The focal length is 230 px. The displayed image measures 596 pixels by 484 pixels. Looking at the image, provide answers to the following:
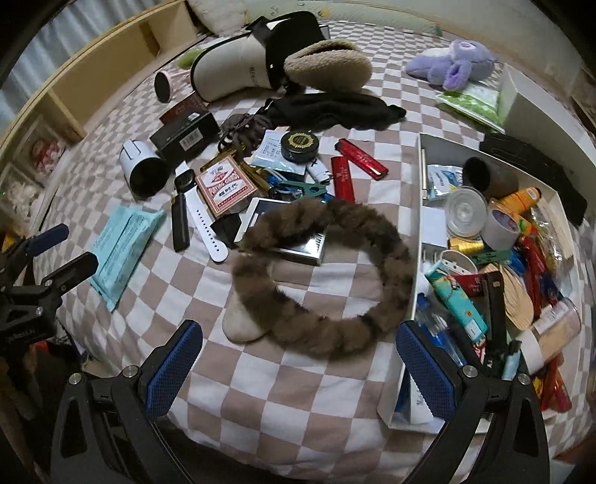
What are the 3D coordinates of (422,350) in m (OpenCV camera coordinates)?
(0.051, 0.040, 0.081)

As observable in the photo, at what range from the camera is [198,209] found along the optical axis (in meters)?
0.277

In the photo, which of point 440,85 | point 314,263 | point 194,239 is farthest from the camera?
point 440,85

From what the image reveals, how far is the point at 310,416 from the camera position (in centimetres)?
16.7

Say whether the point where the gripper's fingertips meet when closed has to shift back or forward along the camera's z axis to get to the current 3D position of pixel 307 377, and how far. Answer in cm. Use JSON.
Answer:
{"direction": "forward", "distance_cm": 5.4}

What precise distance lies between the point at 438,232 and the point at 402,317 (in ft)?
0.326

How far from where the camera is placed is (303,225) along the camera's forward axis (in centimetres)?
20.9

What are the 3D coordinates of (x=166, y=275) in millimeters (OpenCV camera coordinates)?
(-161, 23, 243)

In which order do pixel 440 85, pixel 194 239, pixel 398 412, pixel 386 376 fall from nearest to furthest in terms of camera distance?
pixel 398 412 < pixel 386 376 < pixel 194 239 < pixel 440 85

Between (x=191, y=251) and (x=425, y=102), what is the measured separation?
1.575 feet

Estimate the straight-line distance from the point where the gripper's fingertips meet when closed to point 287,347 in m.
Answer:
0.082

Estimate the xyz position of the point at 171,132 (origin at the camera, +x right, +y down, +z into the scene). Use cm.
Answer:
(-20.4, -19.6, 28.4)

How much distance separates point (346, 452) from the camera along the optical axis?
14.8cm

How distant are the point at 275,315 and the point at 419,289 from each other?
133 mm

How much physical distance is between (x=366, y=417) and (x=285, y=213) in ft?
0.660

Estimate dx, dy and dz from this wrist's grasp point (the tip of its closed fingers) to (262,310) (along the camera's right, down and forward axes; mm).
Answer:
(-32, 7, 51)

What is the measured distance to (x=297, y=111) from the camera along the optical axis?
11.44 inches

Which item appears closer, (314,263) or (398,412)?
(398,412)

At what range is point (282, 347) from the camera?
19.7 cm

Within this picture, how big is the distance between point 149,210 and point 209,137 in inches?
5.83

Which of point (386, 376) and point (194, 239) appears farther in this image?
point (194, 239)

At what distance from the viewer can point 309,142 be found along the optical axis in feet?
0.861

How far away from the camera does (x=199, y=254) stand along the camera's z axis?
0.250 meters

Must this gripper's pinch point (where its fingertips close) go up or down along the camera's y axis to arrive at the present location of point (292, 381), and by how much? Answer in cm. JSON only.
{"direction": "down", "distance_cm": 7.4}

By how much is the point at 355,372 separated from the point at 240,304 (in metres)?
0.127

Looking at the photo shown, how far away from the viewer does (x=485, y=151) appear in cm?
25.1
